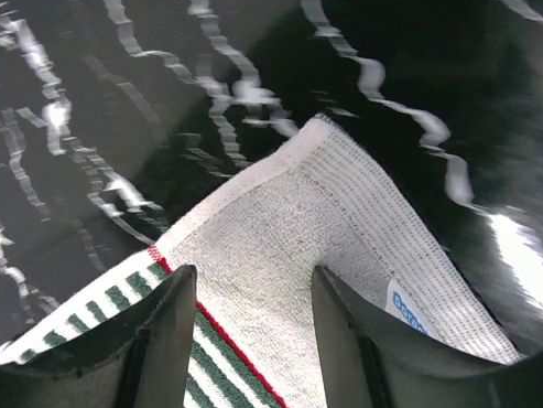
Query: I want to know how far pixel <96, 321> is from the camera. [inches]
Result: It's about 8 in away.
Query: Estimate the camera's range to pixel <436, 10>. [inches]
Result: Roughly 4 in from the viewpoint.
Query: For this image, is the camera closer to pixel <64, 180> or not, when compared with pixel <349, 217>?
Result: No
